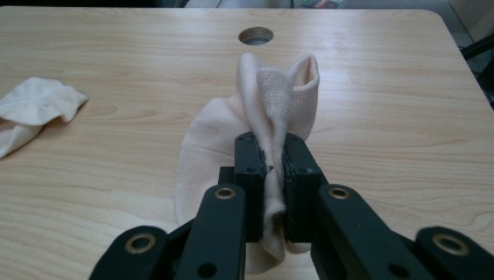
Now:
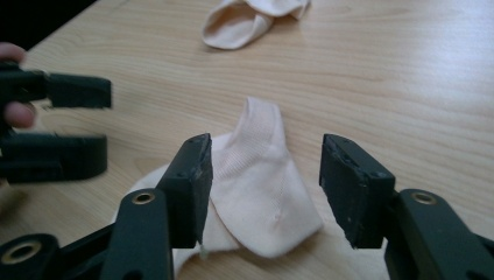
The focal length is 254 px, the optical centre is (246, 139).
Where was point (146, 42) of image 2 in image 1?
out of view
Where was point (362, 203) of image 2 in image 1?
on the gripper
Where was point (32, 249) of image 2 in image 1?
on the gripper
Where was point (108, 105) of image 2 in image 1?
out of view
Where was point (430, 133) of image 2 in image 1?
hidden
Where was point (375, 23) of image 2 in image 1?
[129, 126]
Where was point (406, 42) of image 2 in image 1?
[143, 147]
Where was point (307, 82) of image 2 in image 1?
[50, 197]
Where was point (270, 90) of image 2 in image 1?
[13, 210]
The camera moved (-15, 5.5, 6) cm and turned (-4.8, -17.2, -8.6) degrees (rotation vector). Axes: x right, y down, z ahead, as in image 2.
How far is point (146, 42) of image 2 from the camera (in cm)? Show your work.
Match in image 1: out of view, so can't triangulate
Estimated depth ≈ 30.4 cm
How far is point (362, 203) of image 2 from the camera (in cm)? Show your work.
Match in image 1: it moves with the camera, so can't triangulate
Estimated depth ≈ 7.1 cm
